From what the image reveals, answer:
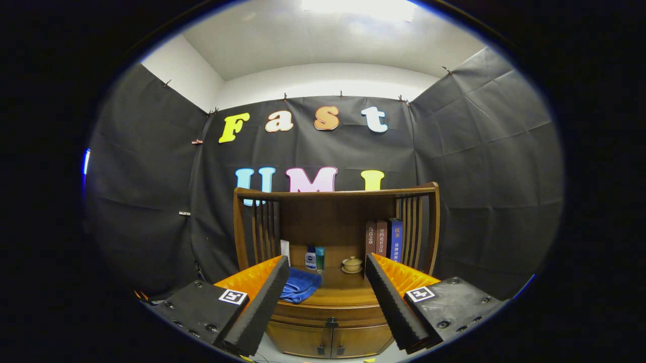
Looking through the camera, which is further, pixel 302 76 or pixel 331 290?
pixel 302 76

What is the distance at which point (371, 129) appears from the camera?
1178mm

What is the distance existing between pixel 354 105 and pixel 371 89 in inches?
16.87

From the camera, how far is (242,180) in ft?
3.569

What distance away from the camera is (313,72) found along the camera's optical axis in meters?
1.505

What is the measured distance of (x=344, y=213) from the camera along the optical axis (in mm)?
725

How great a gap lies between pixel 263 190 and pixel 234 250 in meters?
0.588

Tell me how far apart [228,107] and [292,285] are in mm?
2014

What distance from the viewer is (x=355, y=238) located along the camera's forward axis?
0.700 m

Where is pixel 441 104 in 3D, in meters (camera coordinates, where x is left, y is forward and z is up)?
(-0.929, 0.917, 0.777)

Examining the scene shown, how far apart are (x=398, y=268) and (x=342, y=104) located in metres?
1.460

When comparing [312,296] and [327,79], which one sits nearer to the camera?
[312,296]

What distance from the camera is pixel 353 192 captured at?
386 millimetres

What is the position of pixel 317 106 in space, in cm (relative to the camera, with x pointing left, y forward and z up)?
(8.2, 124.2, 79.6)

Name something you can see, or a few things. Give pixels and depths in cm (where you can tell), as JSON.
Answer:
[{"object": "teapot", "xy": [352, 263], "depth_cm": 59.3}, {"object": "cabinet", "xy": [330, 322]}, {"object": "bench", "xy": [347, 286], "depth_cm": 48.6}, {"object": "cloth", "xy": [300, 285], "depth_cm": 41.9}]

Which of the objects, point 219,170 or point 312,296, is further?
point 219,170

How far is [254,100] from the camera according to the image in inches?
55.92

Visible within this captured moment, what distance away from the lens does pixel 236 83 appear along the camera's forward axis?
1.569 meters
